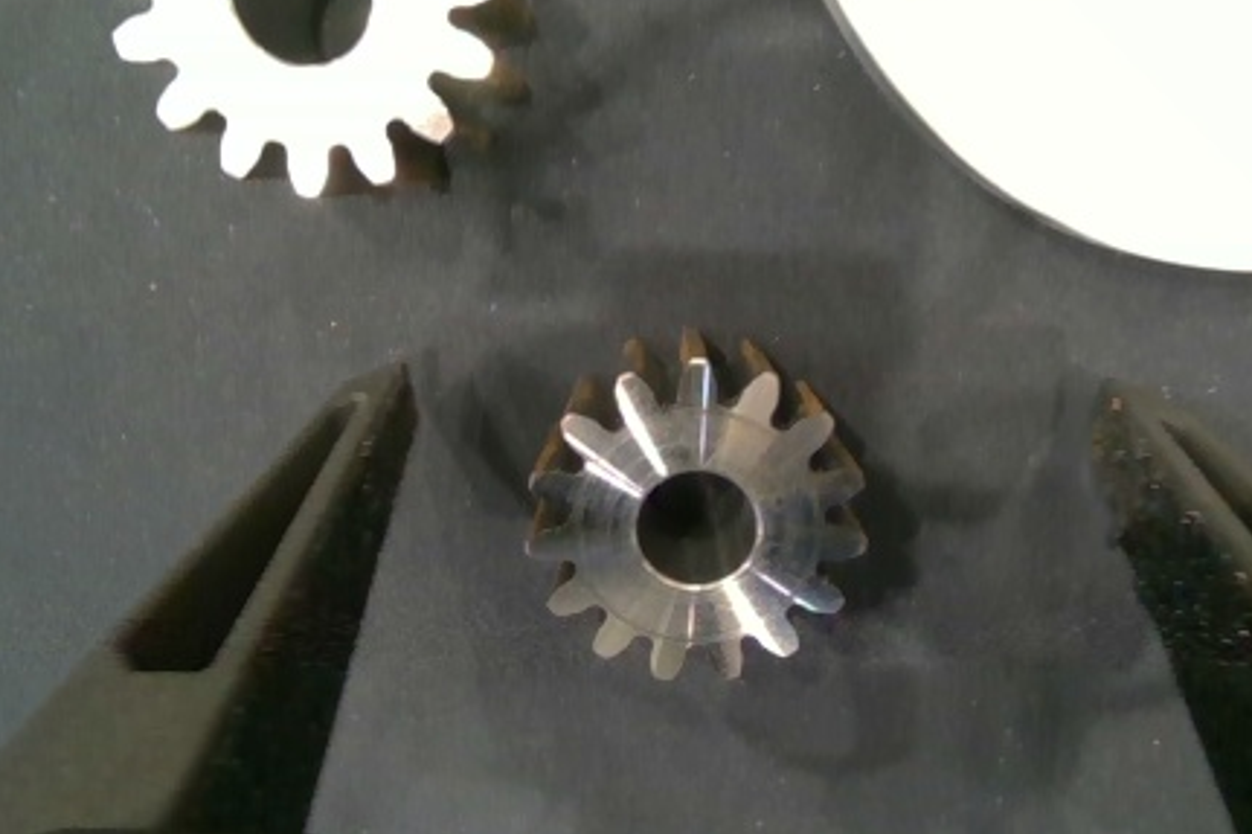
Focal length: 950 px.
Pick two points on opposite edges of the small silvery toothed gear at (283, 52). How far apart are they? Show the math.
True span ≈ 4.1 cm
Opposite edges: (120, 52), (495, 52)
Apparent span = 495 - 120 = 375 px
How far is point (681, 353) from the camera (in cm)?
13.0
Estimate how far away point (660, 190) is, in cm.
13.0
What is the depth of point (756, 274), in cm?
13.3
